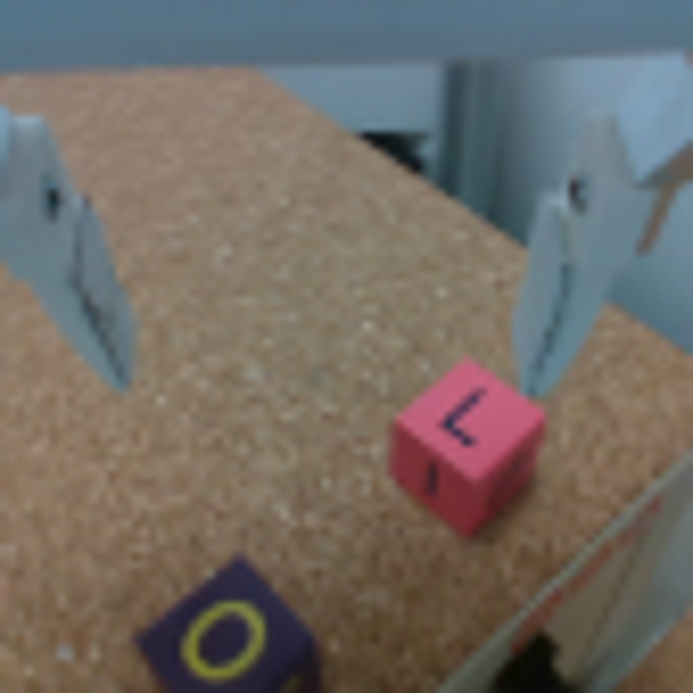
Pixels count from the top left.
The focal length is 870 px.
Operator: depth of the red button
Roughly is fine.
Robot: The camera can't see the red button from here.
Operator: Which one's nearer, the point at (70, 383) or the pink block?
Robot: It looks like the pink block is nearer.
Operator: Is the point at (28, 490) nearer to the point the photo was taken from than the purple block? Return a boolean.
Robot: False
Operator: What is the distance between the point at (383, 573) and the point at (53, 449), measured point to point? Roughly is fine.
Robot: About 5in, straight-line.
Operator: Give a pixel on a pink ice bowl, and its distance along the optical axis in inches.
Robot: I can't tell, because I don't see any pink ice bowl.
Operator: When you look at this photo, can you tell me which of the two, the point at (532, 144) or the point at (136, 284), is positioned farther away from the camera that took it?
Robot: the point at (532, 144)
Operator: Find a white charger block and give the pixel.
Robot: I don't see a white charger block.
